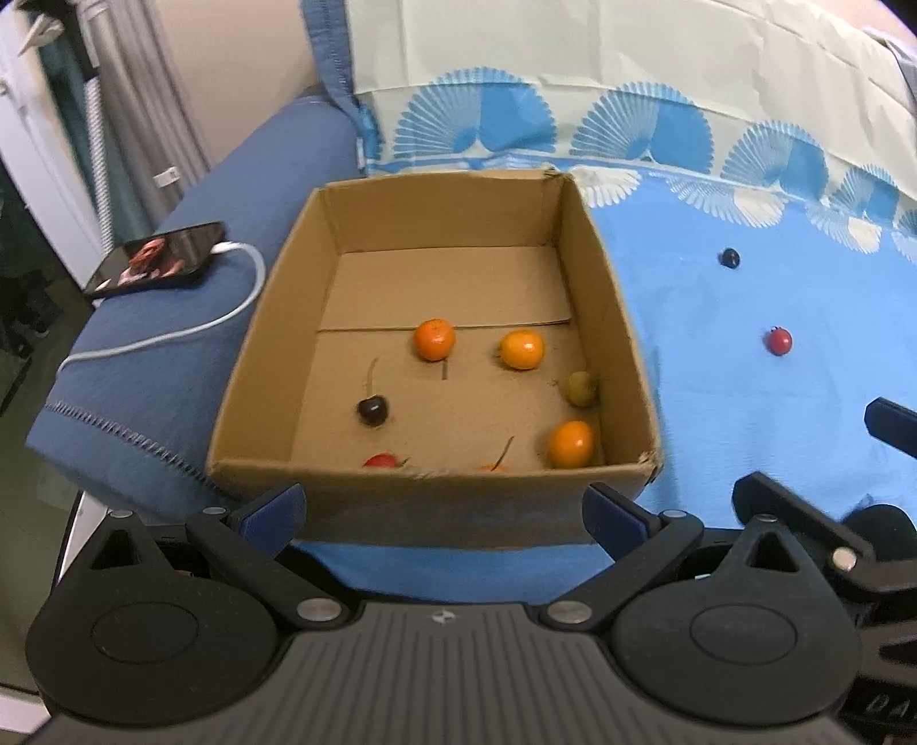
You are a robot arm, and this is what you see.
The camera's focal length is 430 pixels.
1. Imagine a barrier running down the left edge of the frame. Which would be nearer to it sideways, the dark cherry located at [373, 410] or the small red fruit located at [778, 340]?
the dark cherry
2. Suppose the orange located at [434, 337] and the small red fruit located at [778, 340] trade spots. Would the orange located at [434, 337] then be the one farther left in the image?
no
